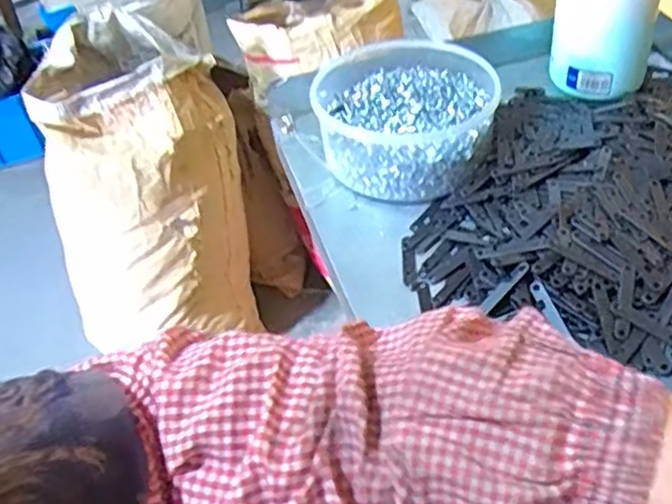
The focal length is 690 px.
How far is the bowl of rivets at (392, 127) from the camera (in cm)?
59.2
